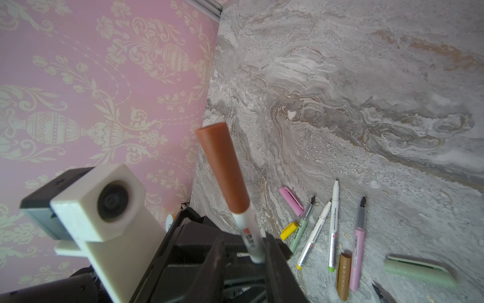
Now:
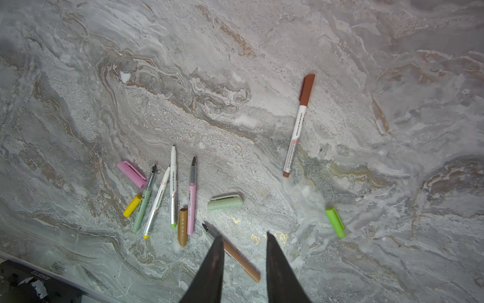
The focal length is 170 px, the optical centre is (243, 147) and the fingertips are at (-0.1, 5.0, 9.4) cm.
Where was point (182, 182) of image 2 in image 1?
[344, 222]
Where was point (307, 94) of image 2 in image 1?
out of view
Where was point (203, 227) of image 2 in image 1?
[373, 289]
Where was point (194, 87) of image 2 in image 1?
[366, 118]
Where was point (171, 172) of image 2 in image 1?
[333, 209]
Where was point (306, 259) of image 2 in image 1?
out of view
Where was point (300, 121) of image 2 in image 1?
out of view
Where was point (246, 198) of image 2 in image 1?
[463, 279]
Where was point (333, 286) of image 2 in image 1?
out of view
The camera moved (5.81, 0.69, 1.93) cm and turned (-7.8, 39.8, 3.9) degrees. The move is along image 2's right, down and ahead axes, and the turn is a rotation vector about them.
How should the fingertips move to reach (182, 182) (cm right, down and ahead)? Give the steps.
Same point in image 1: (344, 222)
Lens distortion: small
Without the rotation = (344, 222) rotated by (7.8, -39.8, -3.9) degrees = (218, 185)
Shift in x = 218 - 182 = 36 px
Pixels from centre = 218 - 243 = -25 px
Depth = (focal length * move right - pixels from centre * move ahead) / shift = (170 * 5.81 - (-25) * 1.93) / 36 = (987.7 - (-48.25)) / 36 = 1035.95 / 36 = 28.8 cm
Right of the camera ~ -10.4 cm
Down from the camera ~ 5.5 cm
Offset = (right, down, depth) - fingertips = (-10.4, 5.5, 28.8) - (-0.1, 5.0, 9.4) = (-10.3, 0.5, 19.4) cm
Between the fingers? no
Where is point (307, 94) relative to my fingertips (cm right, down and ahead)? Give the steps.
Same point in image 1: out of view, so can't triangulate
Depth ~ 24.0 cm
Right of the camera ~ 9.0 cm
Down from the camera ~ -7.1 cm
Offset = (right, down, depth) - fingertips = (9.0, -7.1, 24.0) - (-0.1, 5.0, 9.4) = (9.1, -12.1, 14.6) cm
Between the fingers? no
